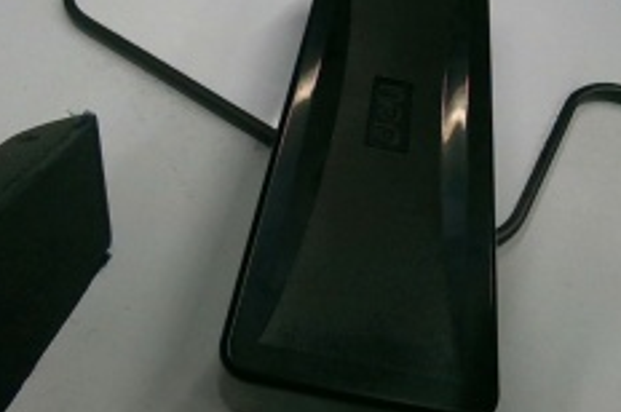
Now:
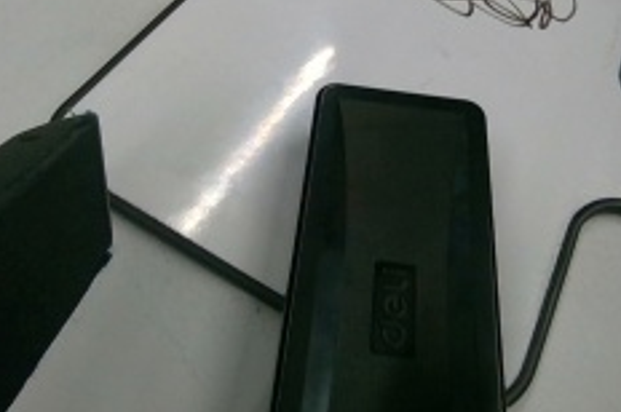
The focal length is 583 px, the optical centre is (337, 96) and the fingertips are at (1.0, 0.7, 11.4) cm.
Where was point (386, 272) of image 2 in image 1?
[384, 87]
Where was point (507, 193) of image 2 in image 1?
[505, 68]
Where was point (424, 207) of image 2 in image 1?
[424, 41]
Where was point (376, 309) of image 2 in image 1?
[372, 113]
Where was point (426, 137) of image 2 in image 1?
out of view
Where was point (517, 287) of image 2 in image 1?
[512, 147]
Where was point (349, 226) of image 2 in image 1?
[350, 49]
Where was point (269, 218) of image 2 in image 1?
[271, 70]
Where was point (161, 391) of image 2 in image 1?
[156, 207]
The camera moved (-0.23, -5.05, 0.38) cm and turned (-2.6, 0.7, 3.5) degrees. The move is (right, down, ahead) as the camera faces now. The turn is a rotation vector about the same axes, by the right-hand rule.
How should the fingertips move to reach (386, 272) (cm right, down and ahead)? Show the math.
Same point in image 1: (384, 87)
Lens distortion: small
With the camera's turn undone = (384, 87) rotated by (2.6, -0.7, -3.5) degrees = (375, 58)
Disparity in y = 58 - 272 = -214 px
Pixels from centre = 58 - 96 = -38 px
Depth = (focal length * move down - pixels from centre * move ahead) / disparity = (583 * (-5.05) - (-38) * 0.38) / (-214) = (-2944.15 - (-14.44)) / (-214) = -2929.71 / (-214) = 13.7 cm
Right of the camera = (x - centre x) * depth / focal length = (386 - 337) * 13.7 / 583 = 1.2 cm
Down from the camera = (y - centre y) * depth / focal length = (272 - 96) * 13.7 / 583 = 4.1 cm
From the fingertips = (right, down, depth) - fingertips = (1.2, 4.1, 13.7) - (1.0, 0.7, 11.4) = (0.2, 3.4, 2.3) cm
Between the fingers? no
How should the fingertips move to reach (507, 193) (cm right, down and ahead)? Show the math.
Same point in image 1: (505, 68)
Lens distortion: small
With the camera's turn undone = (505, 68) rotated by (2.6, -0.7, -3.5) degrees = (495, 32)
Disparity in y = 32 - 193 = -161 px
Pixels from centre = 32 - 96 = -64 px
Depth = (focal length * move down - pixels from centre * move ahead) / disparity = (583 * (-5.05) - (-64) * 0.38) / (-161) = (-2944.15 - (-24.32)) / (-161) = -2919.83 / (-161) = 18.1 cm
Right of the camera = (x - centre x) * depth / focal length = (507 - 337) * 18.1 / 583 = 5.3 cm
Down from the camera = (y - centre y) * depth / focal length = (193 - 96) * 18.1 / 583 = 3.0 cm
From the fingertips = (right, down, depth) - fingertips = (5.3, 3.0, 18.1) - (1.0, 0.7, 11.4) = (4.3, 2.3, 6.7) cm
Between the fingers? no
